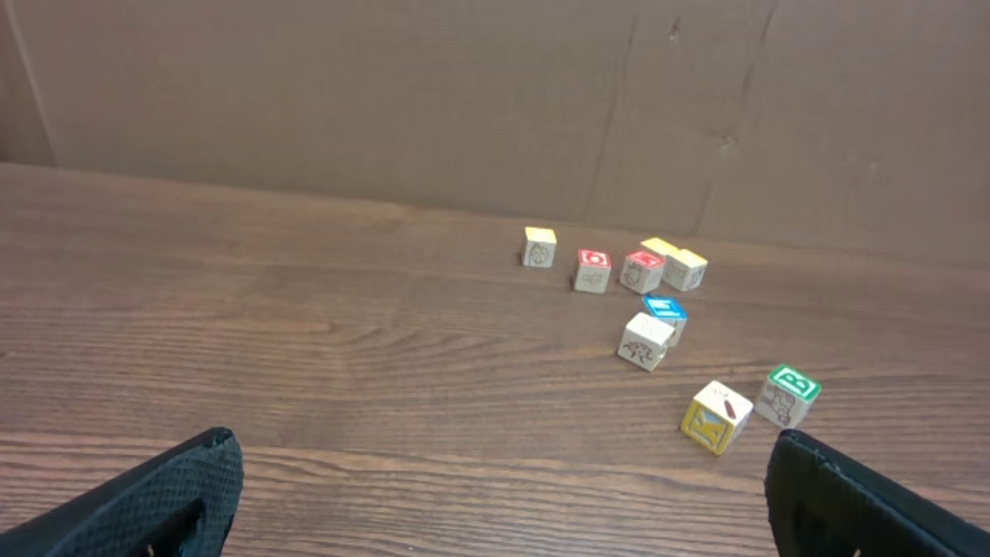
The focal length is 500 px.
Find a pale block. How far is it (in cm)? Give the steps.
Pixel: (593, 260)
Edges: (589, 291), (596, 252)
Size in the image = sqrt((596 - 589)^2 + (291 - 252)^2) = 40 px
Physical size: about 3.7 cm
Distance from the camera = focal length * physical size / size in the image = 500 * 3.7 / 40 = 46.2 cm
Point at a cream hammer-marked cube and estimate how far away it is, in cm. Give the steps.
Pixel: (647, 333)
Edges: (635, 363), (655, 319)
Size in the image = sqrt((655 - 635)^2 + (363 - 319)^2) = 48 px
Physical size: about 3.8 cm
Distance from the camera = focal length * physical size / size in the image = 500 * 3.8 / 48 = 39.6 cm
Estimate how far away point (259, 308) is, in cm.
39.4
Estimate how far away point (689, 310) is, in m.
0.48
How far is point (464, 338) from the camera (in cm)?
39.8
